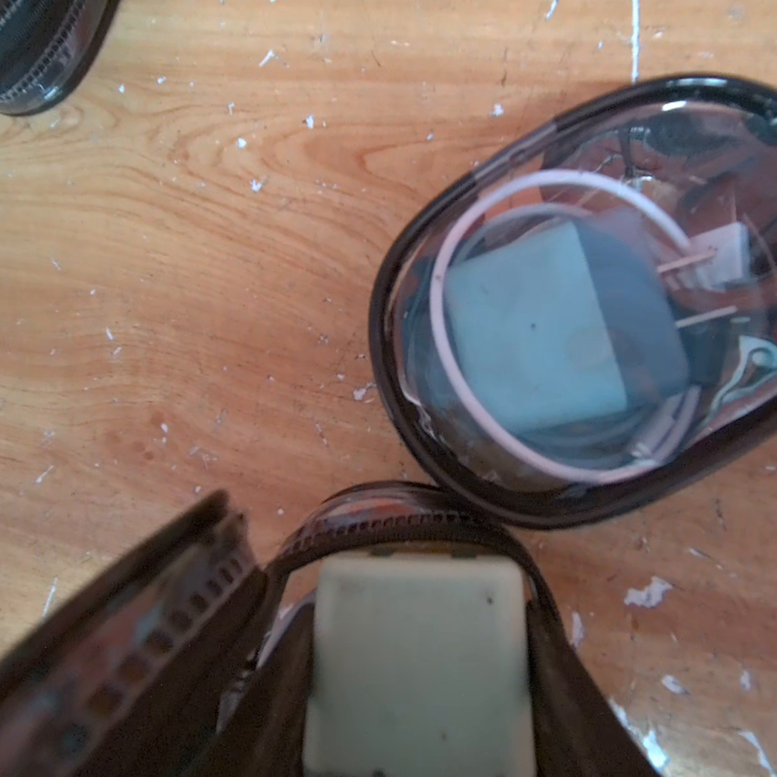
Input: Tap the packed pouch @ (630, 303) on its right side, camera view. Does the packed pouch @ (630, 303) end up farther or closer, relative to the pale cube plug @ (415, 659)? Answer in JSON.
Output: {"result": "closer"}
Input: From the camera's view, to catch the pale cube plug @ (415, 659) before it topples sideways into the packed pouch @ (630, 303), put the support on its right or left side? Answer in JSON.
Output: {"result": "right"}
